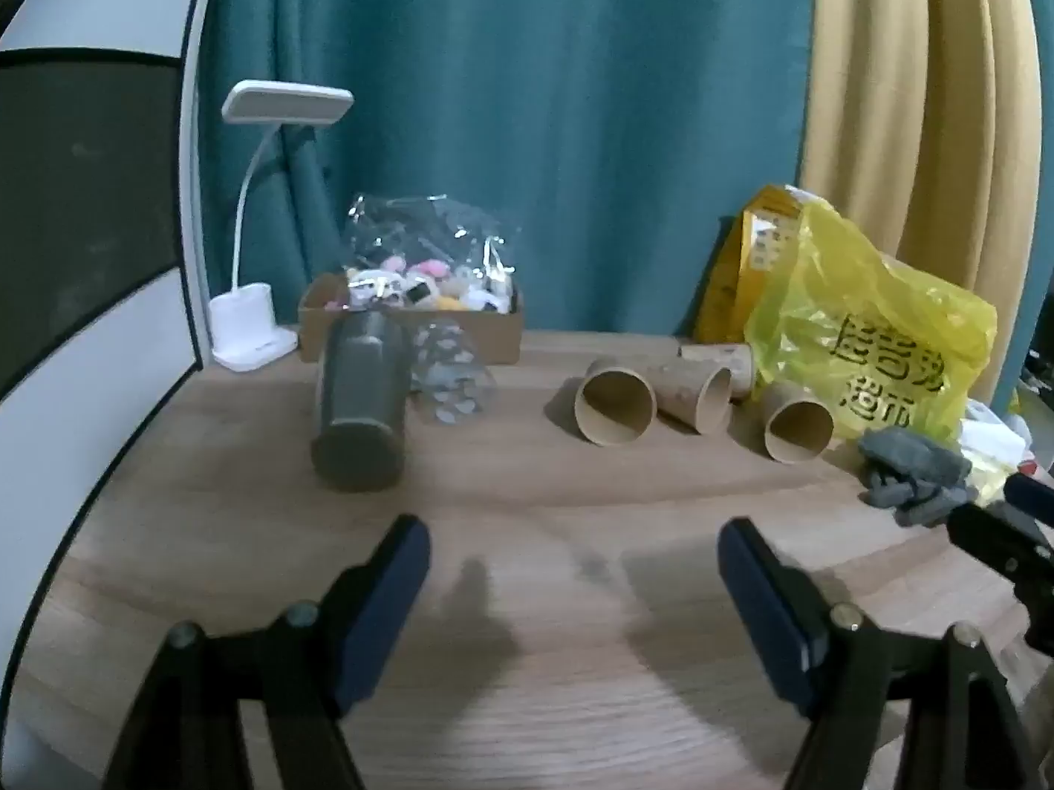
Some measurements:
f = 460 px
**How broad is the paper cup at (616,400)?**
My estimate is 7.9 centimetres.

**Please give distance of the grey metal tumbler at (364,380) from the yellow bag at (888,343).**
They're about 55.0 centimetres apart.

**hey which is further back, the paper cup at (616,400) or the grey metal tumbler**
Farther: the paper cup

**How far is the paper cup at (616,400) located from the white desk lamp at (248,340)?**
Best guess: 42.7 centimetres.

